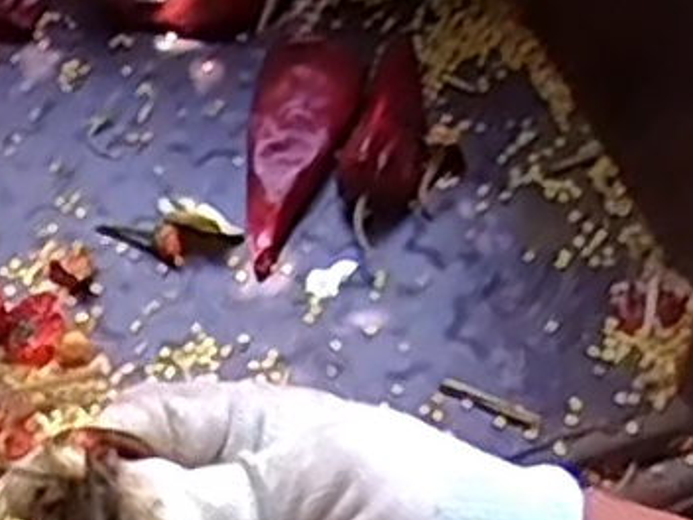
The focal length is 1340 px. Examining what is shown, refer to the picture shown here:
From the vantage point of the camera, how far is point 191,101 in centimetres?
49.5

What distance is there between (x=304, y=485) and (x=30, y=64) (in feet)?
0.863

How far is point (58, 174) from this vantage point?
0.483m

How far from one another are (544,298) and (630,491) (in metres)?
0.068

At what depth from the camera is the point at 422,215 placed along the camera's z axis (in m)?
0.466

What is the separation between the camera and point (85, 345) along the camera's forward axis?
17.07 inches

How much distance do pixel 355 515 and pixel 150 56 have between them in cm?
25.6

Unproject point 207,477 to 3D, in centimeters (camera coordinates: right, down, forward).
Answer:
(-3.3, 5.2, 31.7)

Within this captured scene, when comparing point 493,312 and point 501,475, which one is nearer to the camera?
point 501,475

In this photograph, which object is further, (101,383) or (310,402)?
(101,383)

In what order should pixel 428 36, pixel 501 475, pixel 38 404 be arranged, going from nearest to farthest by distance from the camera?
pixel 501 475 → pixel 38 404 → pixel 428 36

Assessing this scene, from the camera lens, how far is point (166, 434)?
0.329 meters

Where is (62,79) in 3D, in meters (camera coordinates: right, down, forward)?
(-0.108, -0.069, 0.507)

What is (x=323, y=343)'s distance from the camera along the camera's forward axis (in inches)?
17.30

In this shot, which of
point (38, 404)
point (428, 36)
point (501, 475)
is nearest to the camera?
point (501, 475)

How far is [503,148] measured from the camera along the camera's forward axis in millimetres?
475

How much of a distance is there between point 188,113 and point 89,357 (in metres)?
0.107

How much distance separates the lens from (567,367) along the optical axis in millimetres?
425

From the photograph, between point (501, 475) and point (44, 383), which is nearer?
point (501, 475)

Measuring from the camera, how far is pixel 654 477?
410mm

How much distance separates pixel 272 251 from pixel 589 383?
0.112m

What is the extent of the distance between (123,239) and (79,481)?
184 mm

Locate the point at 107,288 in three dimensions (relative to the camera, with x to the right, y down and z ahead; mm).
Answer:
(-82, 10, 452)
